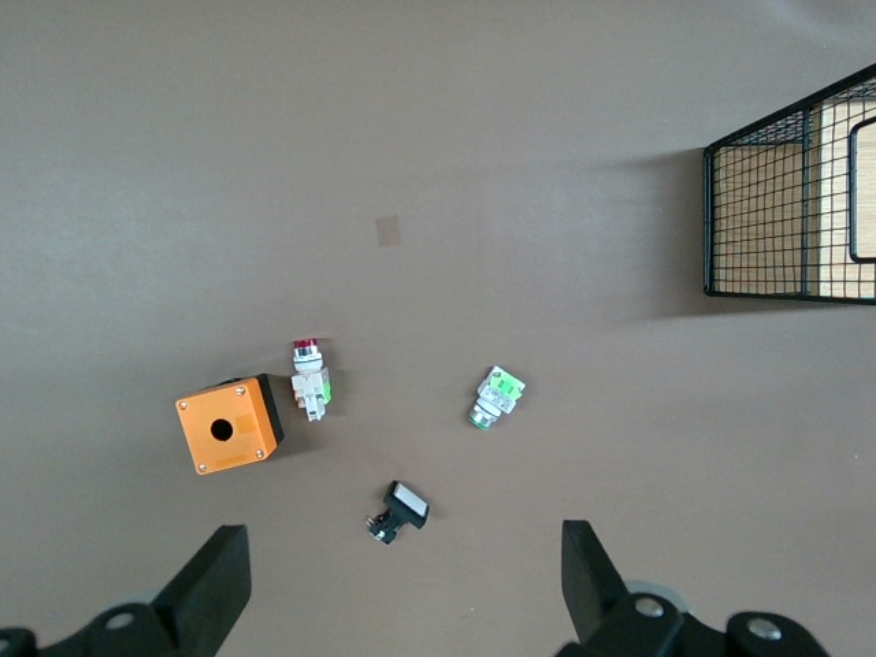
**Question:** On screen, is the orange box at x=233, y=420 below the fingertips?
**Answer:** no

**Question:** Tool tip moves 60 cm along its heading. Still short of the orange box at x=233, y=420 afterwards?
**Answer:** no

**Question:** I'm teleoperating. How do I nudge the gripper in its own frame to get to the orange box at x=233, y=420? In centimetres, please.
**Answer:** left 19.2 cm, down 5.1 cm and forward 34.2 cm

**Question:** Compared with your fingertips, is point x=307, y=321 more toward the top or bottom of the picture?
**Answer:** top

